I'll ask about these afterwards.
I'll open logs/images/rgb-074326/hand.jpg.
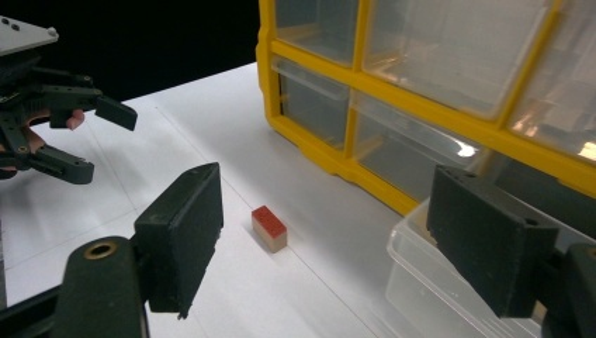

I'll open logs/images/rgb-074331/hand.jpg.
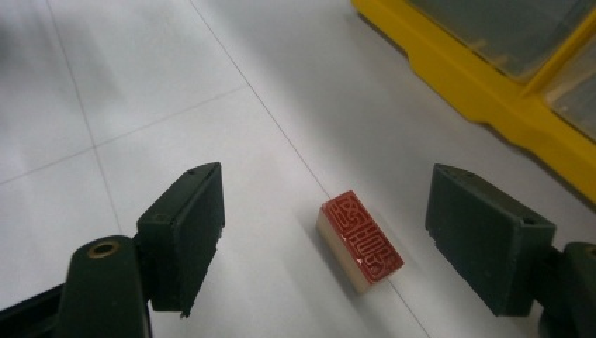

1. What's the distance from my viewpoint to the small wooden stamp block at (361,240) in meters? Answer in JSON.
{"answer_m": 0.115}
